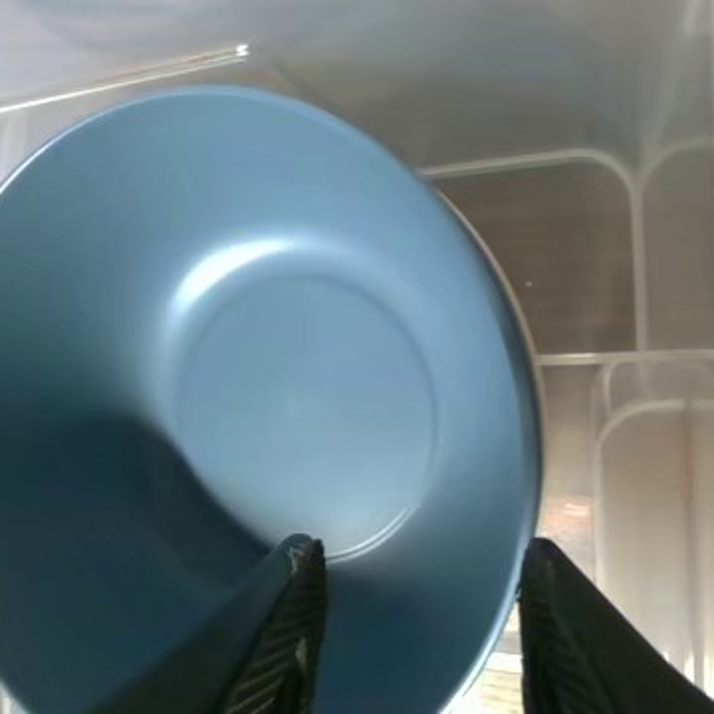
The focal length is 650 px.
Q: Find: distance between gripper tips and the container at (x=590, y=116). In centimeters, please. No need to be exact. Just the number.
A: 18
